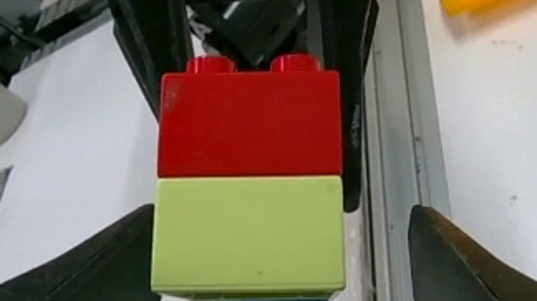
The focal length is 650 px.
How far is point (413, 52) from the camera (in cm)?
57.4
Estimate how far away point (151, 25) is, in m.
0.152
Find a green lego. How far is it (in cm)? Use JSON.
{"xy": [236, 238], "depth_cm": 10.6}
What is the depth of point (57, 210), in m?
0.731
